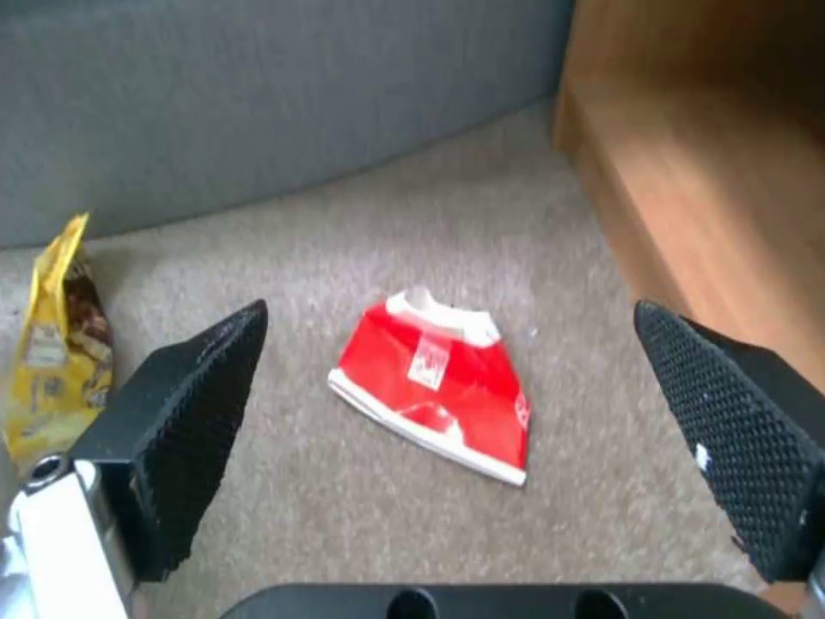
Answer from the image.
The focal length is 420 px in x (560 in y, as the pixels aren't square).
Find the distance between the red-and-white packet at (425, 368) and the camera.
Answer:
34.4 centimetres
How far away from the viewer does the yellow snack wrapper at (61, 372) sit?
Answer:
36.1 centimetres
